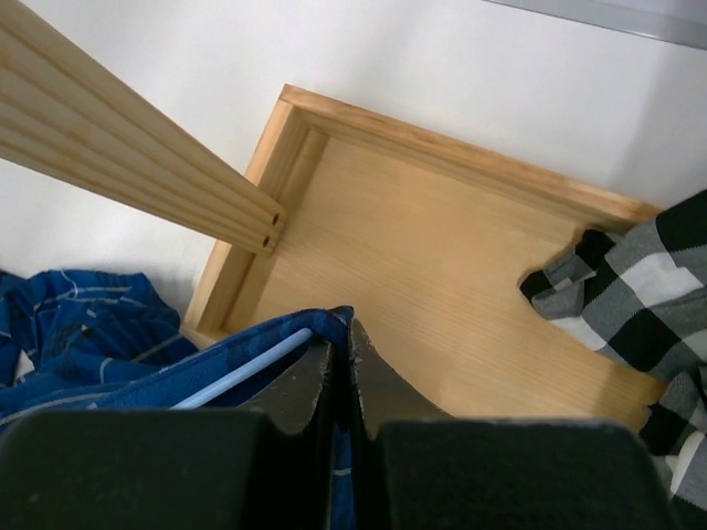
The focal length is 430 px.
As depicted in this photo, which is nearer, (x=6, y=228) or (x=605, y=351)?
(x=605, y=351)

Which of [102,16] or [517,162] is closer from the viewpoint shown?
[517,162]

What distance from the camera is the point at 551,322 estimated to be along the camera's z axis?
33.0 cm

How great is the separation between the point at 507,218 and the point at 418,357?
14.1cm

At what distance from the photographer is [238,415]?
34 mm

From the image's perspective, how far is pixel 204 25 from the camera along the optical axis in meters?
0.441

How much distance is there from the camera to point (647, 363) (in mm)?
324

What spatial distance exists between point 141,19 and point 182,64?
7.5 centimetres

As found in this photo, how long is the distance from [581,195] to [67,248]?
475 millimetres

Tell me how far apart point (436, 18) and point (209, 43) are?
0.228m

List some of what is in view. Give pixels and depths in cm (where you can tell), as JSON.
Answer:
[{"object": "tray", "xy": [519, 320], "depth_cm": 35.8}, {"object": "light-blue hanger", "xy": [238, 372]}]

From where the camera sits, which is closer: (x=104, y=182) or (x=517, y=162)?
(x=104, y=182)

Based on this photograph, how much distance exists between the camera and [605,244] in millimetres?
339

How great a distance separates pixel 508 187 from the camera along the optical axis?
0.345 metres

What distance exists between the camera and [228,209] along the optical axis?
0.289 metres

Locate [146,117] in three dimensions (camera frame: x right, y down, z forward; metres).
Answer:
(-0.091, -0.067, 0.190)

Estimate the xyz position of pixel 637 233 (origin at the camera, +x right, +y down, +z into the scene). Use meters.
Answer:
(0.196, -0.024, 0.295)

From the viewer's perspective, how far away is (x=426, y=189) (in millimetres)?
382
